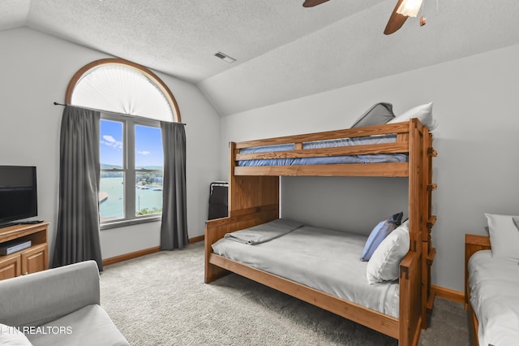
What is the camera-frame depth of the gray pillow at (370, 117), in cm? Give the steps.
Edges: (354, 122), (395, 116)
Actual size parallel to the image plane ~ 36.6 cm
Apparent size = sqrt((395 - 354)**2 + (122 - 116)**2) = 41 px
Focal length ~ 240 px
Depth = focal length * actual size / apparent size = 240 * 36.6 / 41 = 214.2 cm
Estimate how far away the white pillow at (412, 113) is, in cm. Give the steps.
Edges: (387, 123), (433, 116)
Actual size parallel to the image plane ~ 36.0 cm
Apparent size = sqrt((433 - 387)**2 + (123 - 116)**2) = 47 px
Depth = focal length * actual size / apparent size = 240 * 36.0 / 47 = 183.8 cm
